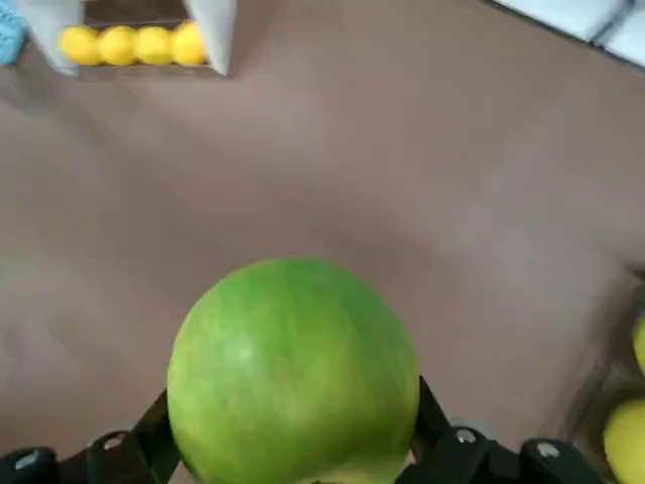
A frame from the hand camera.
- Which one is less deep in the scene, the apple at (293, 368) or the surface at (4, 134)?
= apple at (293, 368)
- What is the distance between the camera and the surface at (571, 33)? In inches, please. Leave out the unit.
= 18.8
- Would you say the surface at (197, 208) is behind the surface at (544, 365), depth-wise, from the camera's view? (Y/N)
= Y
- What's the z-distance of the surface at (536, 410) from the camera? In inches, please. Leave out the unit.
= 19.0
